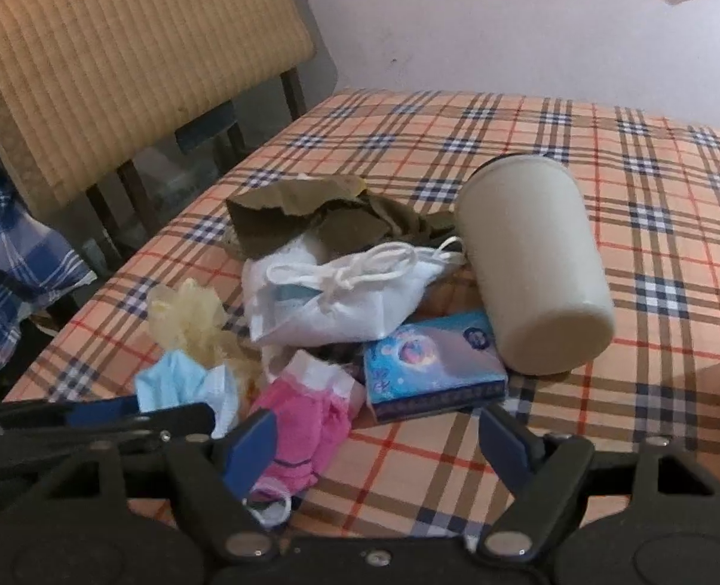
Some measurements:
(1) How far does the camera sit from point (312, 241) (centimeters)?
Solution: Approximately 29.8 centimeters.
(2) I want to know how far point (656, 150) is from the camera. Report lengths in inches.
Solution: I'd say 15.7 inches.
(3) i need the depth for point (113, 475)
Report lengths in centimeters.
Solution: Point (113, 475) sits about 6.8 centimeters away.
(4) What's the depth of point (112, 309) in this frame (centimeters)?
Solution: It's about 35.8 centimeters away.
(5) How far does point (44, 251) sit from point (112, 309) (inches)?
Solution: Looks like 17.8 inches.
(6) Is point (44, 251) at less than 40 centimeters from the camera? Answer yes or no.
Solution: no
